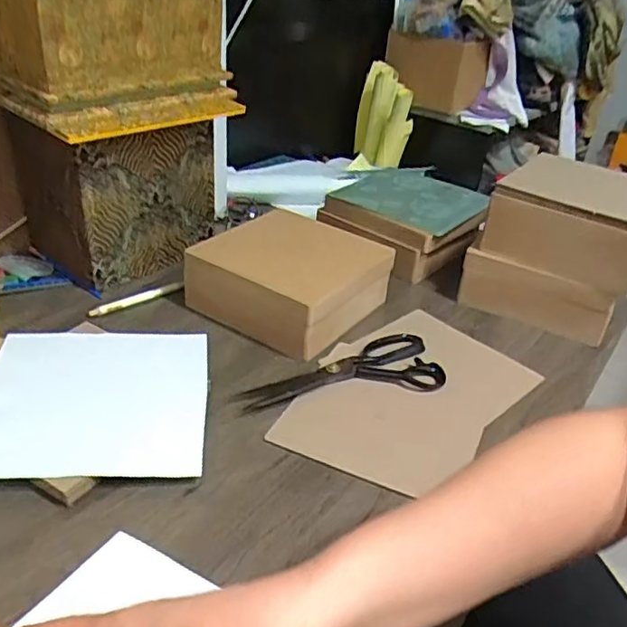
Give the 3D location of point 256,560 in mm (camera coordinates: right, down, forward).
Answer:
(-45, 193, 464)

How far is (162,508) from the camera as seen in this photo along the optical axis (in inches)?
19.57

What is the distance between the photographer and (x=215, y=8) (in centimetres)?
74.5

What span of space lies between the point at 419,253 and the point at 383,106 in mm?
750

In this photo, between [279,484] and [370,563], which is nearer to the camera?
[370,563]

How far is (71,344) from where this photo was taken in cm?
64.1

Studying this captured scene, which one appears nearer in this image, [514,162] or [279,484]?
[279,484]

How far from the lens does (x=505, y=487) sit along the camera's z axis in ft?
1.060

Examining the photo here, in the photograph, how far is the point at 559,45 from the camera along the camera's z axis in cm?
156.9

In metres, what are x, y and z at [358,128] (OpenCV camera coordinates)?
(0.117, -0.476, 1.555)

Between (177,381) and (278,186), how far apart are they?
53.9cm

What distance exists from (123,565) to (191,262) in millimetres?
379

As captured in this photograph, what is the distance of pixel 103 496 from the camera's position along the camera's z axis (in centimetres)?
50.1

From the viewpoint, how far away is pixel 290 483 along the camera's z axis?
542mm

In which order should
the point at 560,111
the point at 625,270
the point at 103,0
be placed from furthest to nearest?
the point at 560,111 → the point at 625,270 → the point at 103,0

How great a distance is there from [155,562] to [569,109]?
1727 mm

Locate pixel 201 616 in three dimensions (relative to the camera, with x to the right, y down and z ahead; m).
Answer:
(-0.047, 0.127, 0.249)

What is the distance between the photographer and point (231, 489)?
525 millimetres

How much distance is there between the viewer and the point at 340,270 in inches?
29.37

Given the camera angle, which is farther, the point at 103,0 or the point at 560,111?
the point at 560,111

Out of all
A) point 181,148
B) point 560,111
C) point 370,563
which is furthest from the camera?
point 560,111

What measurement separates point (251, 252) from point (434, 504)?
0.472 meters

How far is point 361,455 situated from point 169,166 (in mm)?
441
